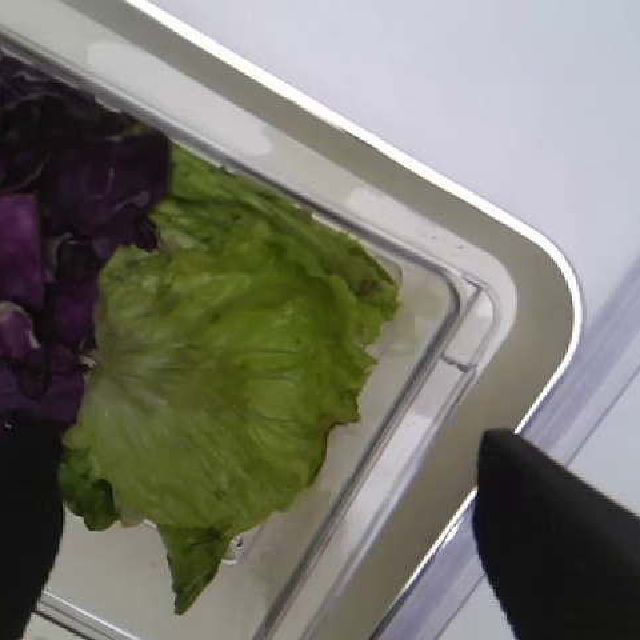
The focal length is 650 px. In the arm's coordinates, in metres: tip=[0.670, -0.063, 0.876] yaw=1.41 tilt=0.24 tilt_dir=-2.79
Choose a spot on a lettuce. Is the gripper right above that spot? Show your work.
Lettuce: pixel (227, 387)
Going straight down, the gripper lands at: (294, 373)
Offset right in the image ≈ -0.019 m
Offset up in the image ≈ -0.003 m
Image right, in the arm's axes = (cos(yaw), sin(yaw)) = (cos(1.41), sin(1.41)) = (0.160, 0.987)
Image up, in the arm's axes = (-sin(yaw), cos(yaw)) = (-0.987, 0.160)
Move = offset right × image right + offset up × image up = -0.019 × (0.160, 0.987) + (-0.003) × (-0.987, 0.160) = (0.000, -0.019) m
Target = tip + move = (0.670, -0.063) + (0.000, -0.019) = (0.670, -0.082) m
Length of the move = √(0.000² + (-0.019)²) = 0.019 m
Lined up (within 0.02 m)? 0.019 < 0.02, so yes
